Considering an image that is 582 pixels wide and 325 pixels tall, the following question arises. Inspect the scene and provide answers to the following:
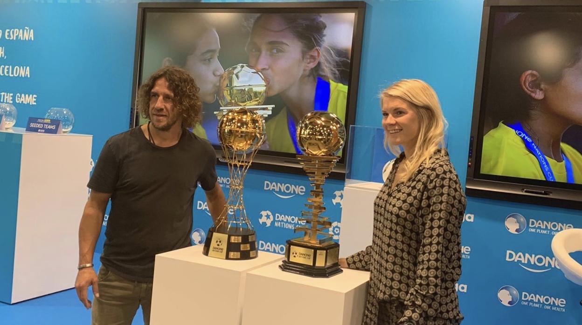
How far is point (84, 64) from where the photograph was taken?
5.92 m

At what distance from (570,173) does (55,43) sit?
16.3 feet

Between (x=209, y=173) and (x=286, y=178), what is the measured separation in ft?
8.20

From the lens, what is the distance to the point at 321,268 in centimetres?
181

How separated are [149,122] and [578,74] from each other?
112 inches

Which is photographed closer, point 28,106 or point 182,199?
point 182,199

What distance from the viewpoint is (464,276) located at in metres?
4.26

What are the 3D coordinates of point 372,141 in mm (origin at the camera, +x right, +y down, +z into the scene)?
(534, -139, 3881)

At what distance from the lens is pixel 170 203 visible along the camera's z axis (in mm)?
2295

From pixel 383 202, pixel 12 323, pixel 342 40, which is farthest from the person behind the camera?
pixel 342 40

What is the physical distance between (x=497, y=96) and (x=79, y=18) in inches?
163

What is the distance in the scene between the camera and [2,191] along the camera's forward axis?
4219 mm

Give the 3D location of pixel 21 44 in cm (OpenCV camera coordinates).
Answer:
(-286, -125, 627)

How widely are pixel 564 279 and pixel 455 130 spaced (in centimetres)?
125

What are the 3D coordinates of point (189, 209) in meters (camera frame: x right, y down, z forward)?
(-0.42, 0.19, 2.41)

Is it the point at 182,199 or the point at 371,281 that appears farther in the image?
the point at 182,199

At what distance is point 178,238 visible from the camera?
2332 millimetres

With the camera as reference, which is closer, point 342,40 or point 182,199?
point 182,199

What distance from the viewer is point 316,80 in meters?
4.69

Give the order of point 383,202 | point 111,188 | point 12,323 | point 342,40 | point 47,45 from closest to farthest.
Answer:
point 383,202 < point 111,188 < point 12,323 < point 342,40 < point 47,45

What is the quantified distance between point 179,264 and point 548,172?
2882 mm

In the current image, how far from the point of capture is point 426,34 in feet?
14.4

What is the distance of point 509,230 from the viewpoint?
13.5 feet
